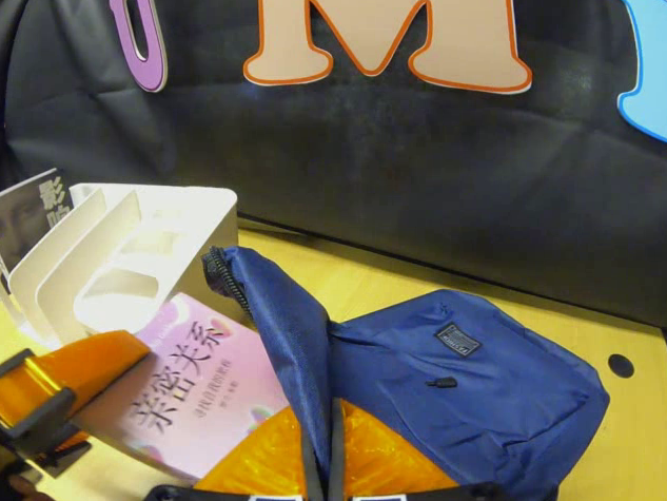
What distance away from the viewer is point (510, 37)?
0.268 metres

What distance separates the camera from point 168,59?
1.392ft

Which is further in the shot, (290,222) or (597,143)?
(290,222)

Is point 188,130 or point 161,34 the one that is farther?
point 188,130

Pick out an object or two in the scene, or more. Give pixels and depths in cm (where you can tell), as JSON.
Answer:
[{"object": "schoolbag", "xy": [462, 389], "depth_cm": 28.6}, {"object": "pink book", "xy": [193, 389]}, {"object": "tabletop", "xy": [630, 463]}]

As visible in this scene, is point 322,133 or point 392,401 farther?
point 322,133

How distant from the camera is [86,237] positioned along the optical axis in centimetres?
34.8

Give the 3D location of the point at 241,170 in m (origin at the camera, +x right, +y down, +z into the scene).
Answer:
(-0.160, -0.160, 0.560)

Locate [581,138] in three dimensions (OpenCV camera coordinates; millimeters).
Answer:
(305, -159, 312)

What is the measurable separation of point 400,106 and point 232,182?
13.55 inches

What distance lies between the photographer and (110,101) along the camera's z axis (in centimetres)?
52.4

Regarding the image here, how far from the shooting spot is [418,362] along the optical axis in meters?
0.323

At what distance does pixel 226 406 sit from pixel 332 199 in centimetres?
42.5

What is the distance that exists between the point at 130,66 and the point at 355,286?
61.3cm

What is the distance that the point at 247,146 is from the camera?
1.704ft

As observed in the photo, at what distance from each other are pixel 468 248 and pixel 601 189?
23.5cm

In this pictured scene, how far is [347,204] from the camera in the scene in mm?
535

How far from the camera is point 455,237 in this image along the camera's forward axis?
49.5 cm
